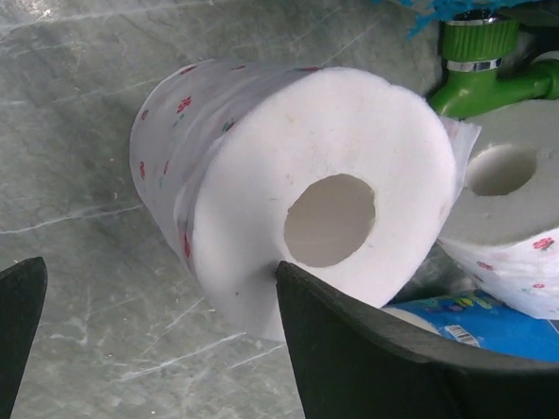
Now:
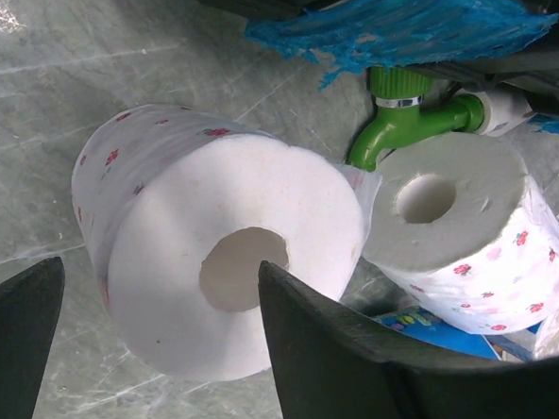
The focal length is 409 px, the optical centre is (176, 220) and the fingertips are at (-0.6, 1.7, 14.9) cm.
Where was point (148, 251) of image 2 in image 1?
[237, 192]
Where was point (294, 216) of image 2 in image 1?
[386, 164]
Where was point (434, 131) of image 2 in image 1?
[509, 100]
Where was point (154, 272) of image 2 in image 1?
[241, 216]
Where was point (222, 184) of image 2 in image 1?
[318, 123]
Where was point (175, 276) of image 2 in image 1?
[261, 223]
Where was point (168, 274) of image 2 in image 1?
[254, 219]
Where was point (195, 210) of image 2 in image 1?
[289, 151]
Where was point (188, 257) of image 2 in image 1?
[277, 201]
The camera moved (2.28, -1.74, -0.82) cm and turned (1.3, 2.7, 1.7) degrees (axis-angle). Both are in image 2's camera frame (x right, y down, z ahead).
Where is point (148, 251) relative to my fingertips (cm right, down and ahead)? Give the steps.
Match in image 1: (237, 192)
Lens distortion: small
Without the rotation = (237, 192) rotated by (-1.3, -2.7, -1.7) degrees = (217, 200)
Disparity in x = 217 - 148 = 69 px
Pixels from centre = 217 - 176 = 41 px
Depth = (focal length × move right - pixels from centre × move ahead) / disparity = (409 × 2.28 - 41 × (-0.82)) / 69 = (932.52 - (-33.62)) / 69 = 966.14 / 69 = 14.0 cm
Right of the camera = (x - centre x) × depth / focal length = (148 - 176) × 14.0 / 409 = -1.0 cm
Down from the camera = (y - centre y) × depth / focal length = (251 - 220) × 14.0 / 409 = 1.1 cm
From the fingertips = (right, down, depth) - fingertips = (-1.0, 1.1, 14.0) - (-0.6, 1.7, 14.9) = (-0.4, -0.6, -0.9) cm
Between the fingers? maybe
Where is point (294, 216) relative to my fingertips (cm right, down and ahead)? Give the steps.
Match in image 1: (386, 164)
Lens distortion: small
Without the rotation = (386, 164) rotated by (-1.3, -2.7, -1.7) degrees = (360, 169)
Disparity in x = 360 - 294 = 66 px
Pixels from centre = 360 - 176 = 184 px
Depth = (focal length × move right - pixels from centre × move ahead) / disparity = (409 × 2.28 - 184 × (-0.82)) / 66 = (932.52 - (-150.88)) / 66 = 1083.4 / 66 = 16.4 cm
Right of the camera = (x - centre x) × depth / focal length = (294 - 176) × 16.4 / 409 = 4.7 cm
Down from the camera = (y - centre y) × depth / focal length = (216 - 220) × 16.4 / 409 = -0.2 cm
From the fingertips = (right, down, depth) - fingertips = (4.7, -0.2, 16.4) - (-0.6, 1.7, 14.9) = (5.3, -1.9, 1.5) cm
Between the fingers? no
